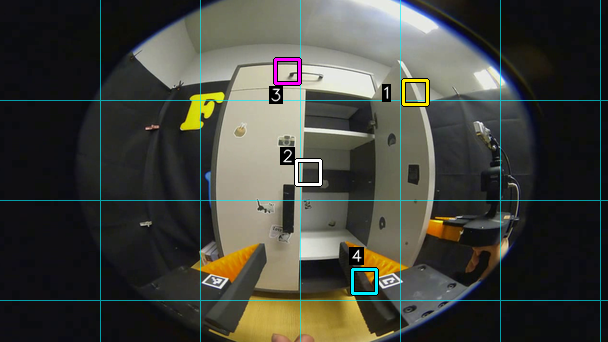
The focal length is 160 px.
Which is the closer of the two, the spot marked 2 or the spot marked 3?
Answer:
the spot marked 3
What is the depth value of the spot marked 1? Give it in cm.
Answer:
22.3 cm
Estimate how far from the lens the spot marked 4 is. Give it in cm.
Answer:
7.5 cm
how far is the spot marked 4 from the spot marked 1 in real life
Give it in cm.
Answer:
37.3 cm
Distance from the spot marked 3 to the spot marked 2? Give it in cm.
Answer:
50.7 cm
